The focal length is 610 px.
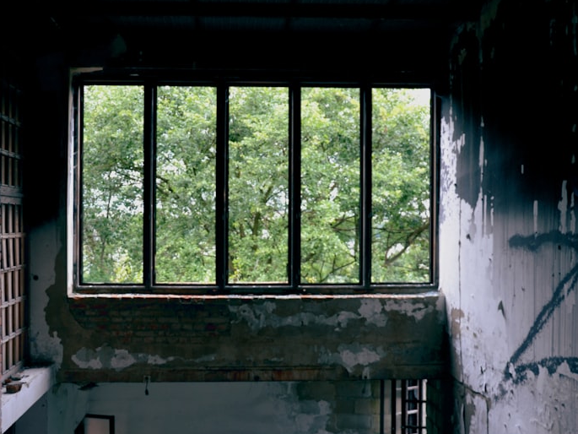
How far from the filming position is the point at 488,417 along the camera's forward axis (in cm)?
530

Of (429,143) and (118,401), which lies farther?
(118,401)

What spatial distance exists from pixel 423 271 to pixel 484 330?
48.0 inches

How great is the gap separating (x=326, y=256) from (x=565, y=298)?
2.59 m

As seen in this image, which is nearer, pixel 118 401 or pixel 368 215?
pixel 368 215

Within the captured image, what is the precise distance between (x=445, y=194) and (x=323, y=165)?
4.20ft

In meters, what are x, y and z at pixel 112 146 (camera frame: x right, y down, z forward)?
(-1.78, -0.71, 6.10)

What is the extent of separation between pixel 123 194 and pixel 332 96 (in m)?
2.35

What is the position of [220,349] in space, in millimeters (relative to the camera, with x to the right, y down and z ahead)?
(-668, 1288, 5906)

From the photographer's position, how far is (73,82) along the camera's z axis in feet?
19.8

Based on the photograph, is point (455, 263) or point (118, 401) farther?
point (118, 401)

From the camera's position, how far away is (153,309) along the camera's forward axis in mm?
5850

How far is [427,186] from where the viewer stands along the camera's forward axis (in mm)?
6461

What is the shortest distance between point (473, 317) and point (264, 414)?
168 inches

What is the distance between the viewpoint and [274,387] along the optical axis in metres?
8.75

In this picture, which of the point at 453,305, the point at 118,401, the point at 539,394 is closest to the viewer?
the point at 539,394

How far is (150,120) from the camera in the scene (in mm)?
6093

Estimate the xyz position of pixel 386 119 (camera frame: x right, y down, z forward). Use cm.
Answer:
(102, -101, 638)

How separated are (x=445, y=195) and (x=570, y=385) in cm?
260

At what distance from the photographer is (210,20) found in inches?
223

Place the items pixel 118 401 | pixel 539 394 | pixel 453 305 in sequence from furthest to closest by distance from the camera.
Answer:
pixel 118 401, pixel 453 305, pixel 539 394

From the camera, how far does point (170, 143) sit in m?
6.11

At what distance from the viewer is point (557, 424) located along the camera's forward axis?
13.9 feet
